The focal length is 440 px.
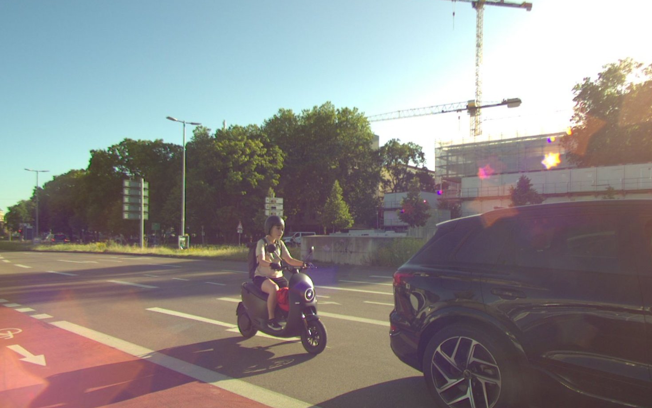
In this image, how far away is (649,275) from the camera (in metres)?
2.50

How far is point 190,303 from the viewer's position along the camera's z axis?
9.66m

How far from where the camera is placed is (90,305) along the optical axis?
31.6 ft

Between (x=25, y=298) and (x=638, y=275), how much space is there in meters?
12.5

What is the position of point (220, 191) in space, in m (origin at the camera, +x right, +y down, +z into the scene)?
(-15.36, -1.75, 66.27)

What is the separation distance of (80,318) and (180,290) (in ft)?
12.2

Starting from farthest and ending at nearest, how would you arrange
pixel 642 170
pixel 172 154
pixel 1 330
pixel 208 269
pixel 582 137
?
pixel 172 154 > pixel 582 137 > pixel 642 170 > pixel 208 269 > pixel 1 330

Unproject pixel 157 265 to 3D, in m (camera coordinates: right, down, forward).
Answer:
(-7.93, 2.83, 21.43)

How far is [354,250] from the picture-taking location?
55.2ft

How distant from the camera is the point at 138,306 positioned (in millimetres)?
9399

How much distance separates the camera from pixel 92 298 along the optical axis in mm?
10575

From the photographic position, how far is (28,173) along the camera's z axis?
50608 mm

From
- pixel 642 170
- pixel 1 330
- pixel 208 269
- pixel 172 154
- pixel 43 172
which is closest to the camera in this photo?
pixel 1 330

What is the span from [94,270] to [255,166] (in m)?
44.8

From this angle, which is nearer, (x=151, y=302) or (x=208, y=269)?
(x=151, y=302)

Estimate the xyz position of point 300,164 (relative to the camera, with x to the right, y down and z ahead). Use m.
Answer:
(-4.46, -6.70, 79.15)

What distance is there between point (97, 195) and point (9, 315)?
81480mm

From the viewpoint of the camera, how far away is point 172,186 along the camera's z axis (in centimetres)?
7819

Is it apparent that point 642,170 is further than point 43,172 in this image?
No

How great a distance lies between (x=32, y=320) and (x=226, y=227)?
56.9m

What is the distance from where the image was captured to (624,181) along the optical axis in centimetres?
4170

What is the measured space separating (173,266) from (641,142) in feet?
184

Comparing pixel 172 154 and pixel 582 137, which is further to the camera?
pixel 172 154
